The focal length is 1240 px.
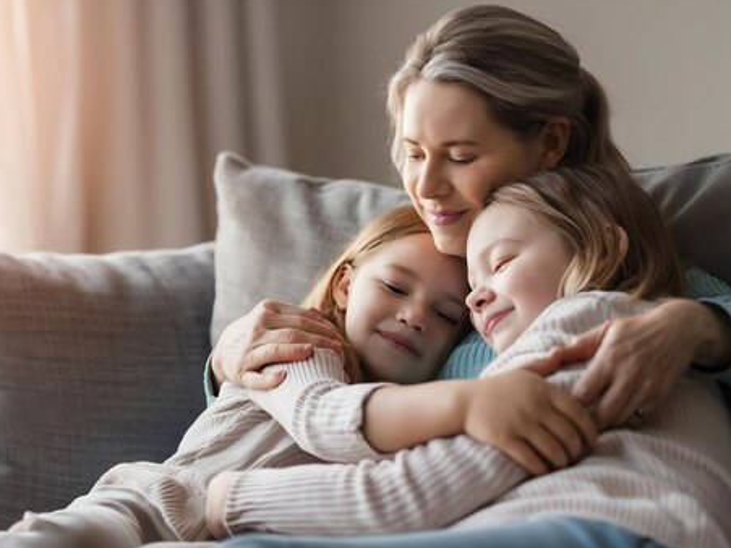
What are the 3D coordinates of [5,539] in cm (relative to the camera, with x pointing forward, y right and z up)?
(128, -37, -28)

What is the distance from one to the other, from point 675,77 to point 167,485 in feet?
4.77

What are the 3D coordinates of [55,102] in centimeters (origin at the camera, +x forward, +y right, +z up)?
(263, -66, 36)

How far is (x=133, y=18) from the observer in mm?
2756

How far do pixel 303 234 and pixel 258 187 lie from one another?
0.14 metres

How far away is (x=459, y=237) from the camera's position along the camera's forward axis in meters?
1.59

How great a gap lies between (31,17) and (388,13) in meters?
0.80

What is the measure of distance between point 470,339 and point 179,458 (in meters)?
0.40

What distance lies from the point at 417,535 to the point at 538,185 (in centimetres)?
59

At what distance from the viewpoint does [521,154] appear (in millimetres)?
1585

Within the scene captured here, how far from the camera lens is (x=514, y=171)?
1575mm

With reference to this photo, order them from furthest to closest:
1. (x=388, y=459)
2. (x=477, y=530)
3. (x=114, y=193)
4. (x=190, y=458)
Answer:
(x=114, y=193) > (x=190, y=458) > (x=388, y=459) > (x=477, y=530)

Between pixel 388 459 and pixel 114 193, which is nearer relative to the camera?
pixel 388 459

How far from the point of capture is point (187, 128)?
2.82 metres

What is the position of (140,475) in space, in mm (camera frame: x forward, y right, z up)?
(1480, -270, -241)

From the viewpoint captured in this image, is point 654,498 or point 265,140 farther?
point 265,140

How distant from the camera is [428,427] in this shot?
1217 millimetres

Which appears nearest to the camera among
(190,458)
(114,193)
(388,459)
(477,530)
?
(477,530)

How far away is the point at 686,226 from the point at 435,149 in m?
0.35

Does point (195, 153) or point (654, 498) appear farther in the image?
point (195, 153)

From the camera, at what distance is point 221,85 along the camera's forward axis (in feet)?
9.43

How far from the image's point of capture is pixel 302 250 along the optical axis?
6.36ft

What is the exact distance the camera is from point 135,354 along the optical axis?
1.90m
